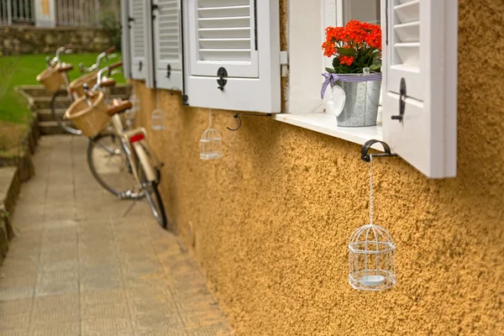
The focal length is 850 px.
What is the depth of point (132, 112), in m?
9.227
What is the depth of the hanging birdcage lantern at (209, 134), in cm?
466.0
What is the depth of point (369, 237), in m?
2.422
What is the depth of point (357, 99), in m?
2.783
